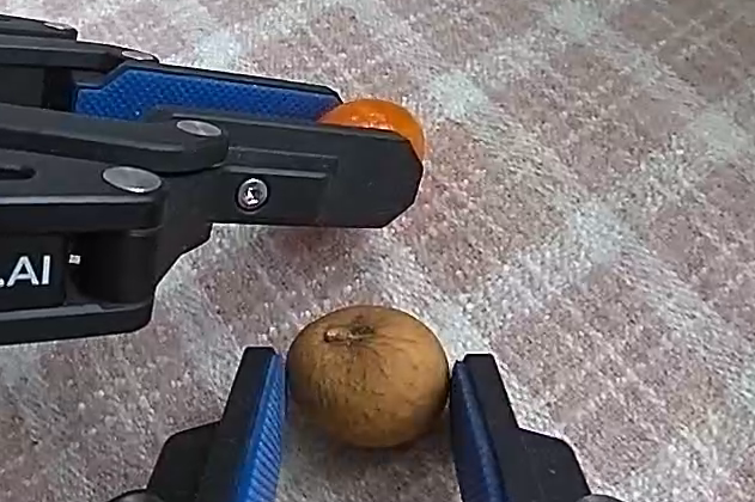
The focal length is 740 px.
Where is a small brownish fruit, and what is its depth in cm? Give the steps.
Location: (364, 368)
Opposite edges: (367, 306), (367, 446)
Apparent span = 446 - 306 = 140 px
Real span ~ 2.3 cm
Depth = focal length * real span / apparent span = 740 * 2.3 / 140 = 12.2 cm
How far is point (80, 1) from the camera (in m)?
0.21
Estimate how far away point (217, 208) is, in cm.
10.7
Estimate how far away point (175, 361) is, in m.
0.14
